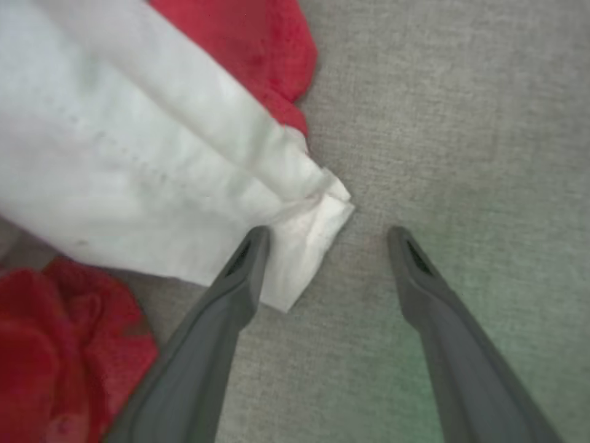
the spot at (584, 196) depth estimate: 3 inches
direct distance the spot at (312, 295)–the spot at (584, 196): 4 inches
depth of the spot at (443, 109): 4 inches
